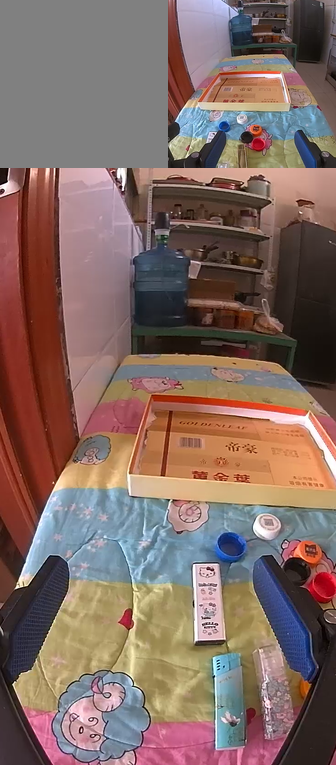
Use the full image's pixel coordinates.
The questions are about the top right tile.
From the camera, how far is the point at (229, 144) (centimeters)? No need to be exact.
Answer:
24
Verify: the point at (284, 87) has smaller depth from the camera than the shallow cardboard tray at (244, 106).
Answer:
Nope
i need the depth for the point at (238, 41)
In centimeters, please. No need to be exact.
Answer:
133
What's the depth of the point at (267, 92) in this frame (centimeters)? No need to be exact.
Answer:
41
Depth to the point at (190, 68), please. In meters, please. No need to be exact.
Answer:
0.46
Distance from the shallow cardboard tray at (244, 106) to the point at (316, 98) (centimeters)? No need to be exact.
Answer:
116
